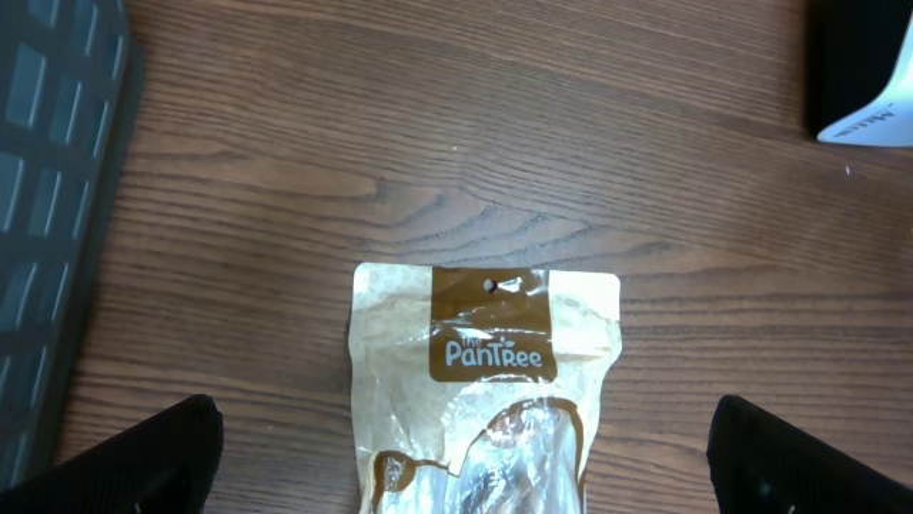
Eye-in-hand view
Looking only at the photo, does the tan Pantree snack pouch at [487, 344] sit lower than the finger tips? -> no
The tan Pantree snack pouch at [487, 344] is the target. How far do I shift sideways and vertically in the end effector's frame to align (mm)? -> 16 mm right; 81 mm down
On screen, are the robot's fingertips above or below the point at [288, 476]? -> above
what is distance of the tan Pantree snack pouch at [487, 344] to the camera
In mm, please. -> 252 mm
